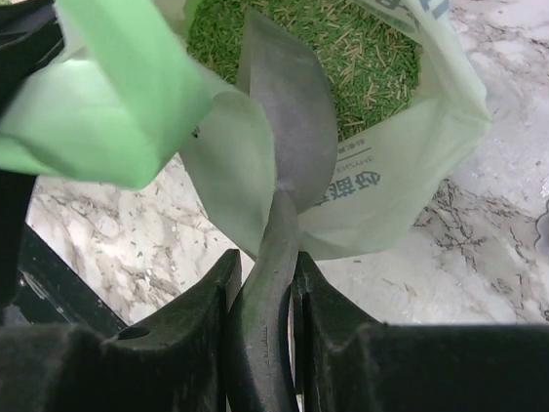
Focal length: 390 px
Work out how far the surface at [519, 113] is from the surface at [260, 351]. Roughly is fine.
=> 290 millimeters
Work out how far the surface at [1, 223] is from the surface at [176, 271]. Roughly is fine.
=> 339 millimeters
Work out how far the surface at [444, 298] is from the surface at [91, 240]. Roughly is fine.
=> 423 millimeters
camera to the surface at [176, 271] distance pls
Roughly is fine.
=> 444 millimeters
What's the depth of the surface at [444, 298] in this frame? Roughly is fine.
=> 320 millimeters
